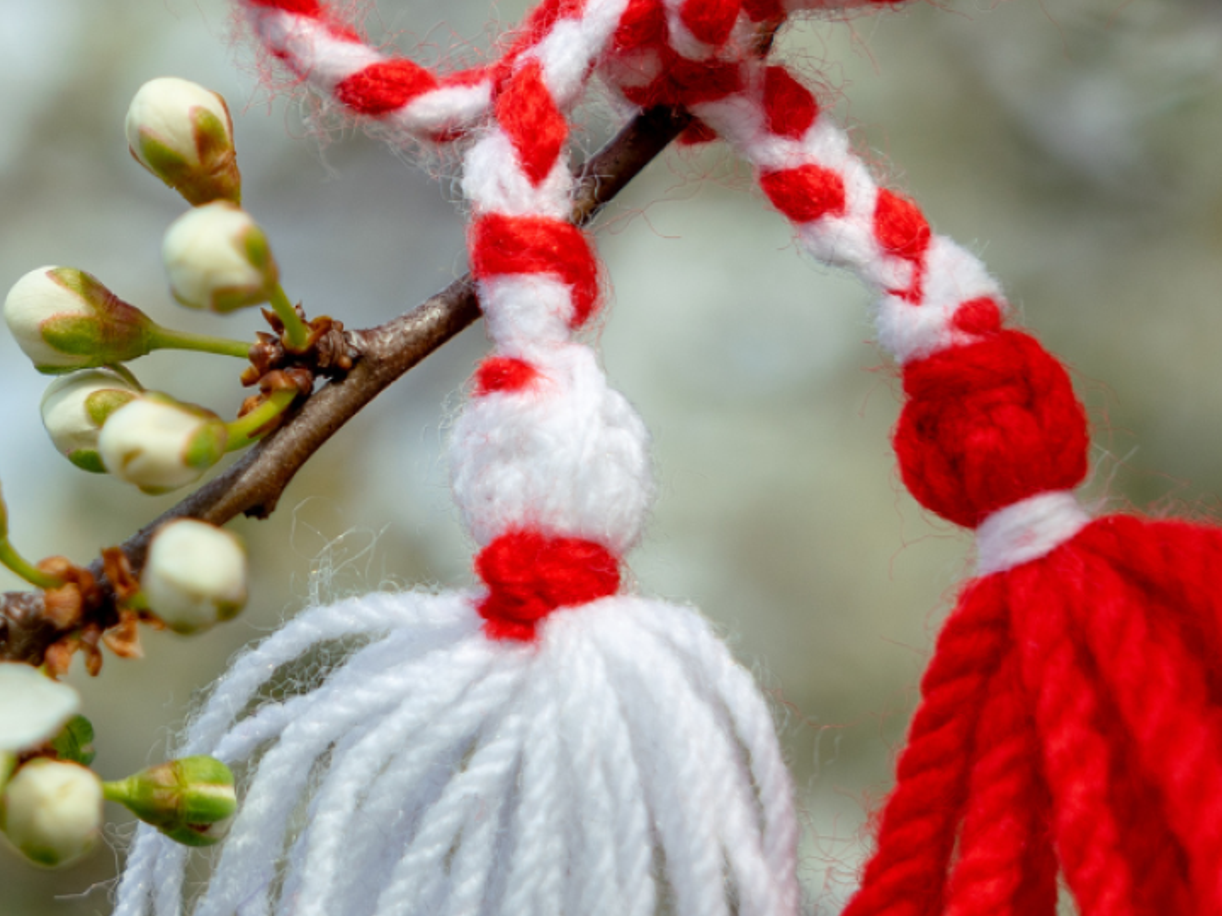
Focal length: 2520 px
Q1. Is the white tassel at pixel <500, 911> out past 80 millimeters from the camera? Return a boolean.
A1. true

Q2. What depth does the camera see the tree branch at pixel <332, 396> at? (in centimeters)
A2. about 14.1 centimeters

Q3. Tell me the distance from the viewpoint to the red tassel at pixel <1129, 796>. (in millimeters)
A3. about 136 millimeters

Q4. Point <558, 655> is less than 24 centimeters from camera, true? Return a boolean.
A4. true

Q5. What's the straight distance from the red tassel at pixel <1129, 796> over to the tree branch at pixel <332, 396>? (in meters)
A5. about 0.048 meters

